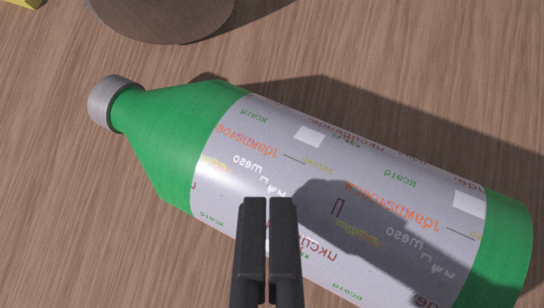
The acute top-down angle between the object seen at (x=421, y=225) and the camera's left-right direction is 27 degrees.
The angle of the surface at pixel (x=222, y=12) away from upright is 0 degrees.
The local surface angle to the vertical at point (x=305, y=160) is 77 degrees.
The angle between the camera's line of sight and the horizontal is 73 degrees.
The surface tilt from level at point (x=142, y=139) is 38 degrees.
